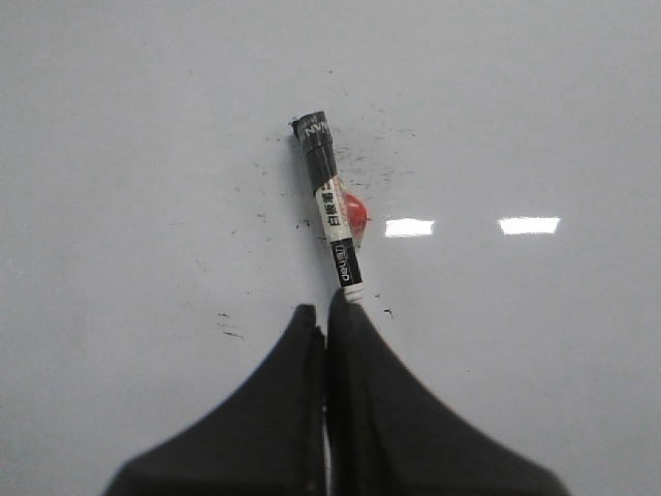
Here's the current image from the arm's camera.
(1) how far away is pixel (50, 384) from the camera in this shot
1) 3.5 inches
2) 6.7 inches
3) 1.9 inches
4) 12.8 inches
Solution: 4)
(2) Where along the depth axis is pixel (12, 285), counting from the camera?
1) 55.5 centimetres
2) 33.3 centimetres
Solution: 2)
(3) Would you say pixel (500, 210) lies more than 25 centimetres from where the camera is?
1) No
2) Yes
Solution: 2)
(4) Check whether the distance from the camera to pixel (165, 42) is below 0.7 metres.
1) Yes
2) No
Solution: 1)
